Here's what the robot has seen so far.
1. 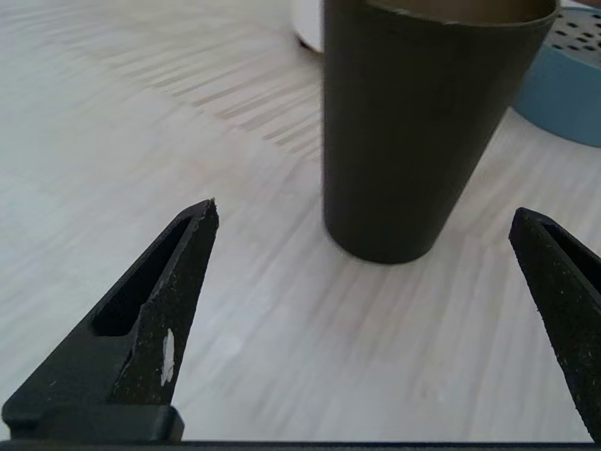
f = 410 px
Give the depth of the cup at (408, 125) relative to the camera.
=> Approx. 145 mm.
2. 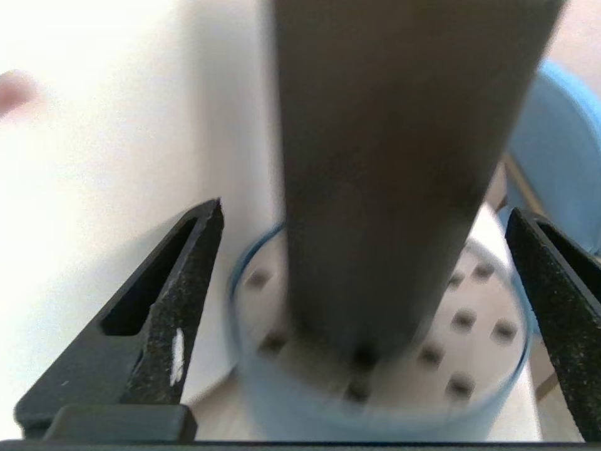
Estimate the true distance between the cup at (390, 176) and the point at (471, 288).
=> Approx. 115 mm.
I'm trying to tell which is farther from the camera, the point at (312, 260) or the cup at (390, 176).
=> The point at (312, 260).
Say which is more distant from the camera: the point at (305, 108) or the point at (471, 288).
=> The point at (471, 288).
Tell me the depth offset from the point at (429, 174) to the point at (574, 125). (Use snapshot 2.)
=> Approx. 473 mm.
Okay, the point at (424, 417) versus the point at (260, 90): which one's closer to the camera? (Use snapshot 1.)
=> The point at (424, 417).
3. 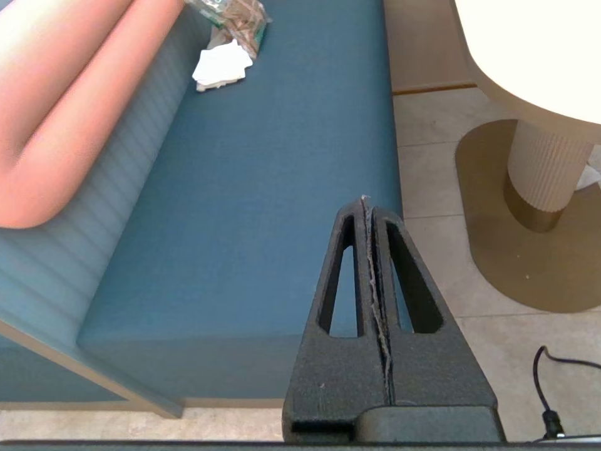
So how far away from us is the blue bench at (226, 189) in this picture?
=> Approx. 801 mm.
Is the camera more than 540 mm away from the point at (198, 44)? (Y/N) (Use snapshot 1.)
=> N.
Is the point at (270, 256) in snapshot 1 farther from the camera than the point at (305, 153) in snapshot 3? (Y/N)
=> N.
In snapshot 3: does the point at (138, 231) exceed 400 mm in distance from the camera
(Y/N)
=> Y.
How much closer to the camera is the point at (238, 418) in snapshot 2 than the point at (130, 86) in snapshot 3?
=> 602 mm.
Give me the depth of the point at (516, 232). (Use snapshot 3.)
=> Approx. 1120 mm.
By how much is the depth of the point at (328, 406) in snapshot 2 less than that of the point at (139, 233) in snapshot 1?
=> 84 mm.
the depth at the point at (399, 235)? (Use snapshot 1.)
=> Approx. 195 mm.
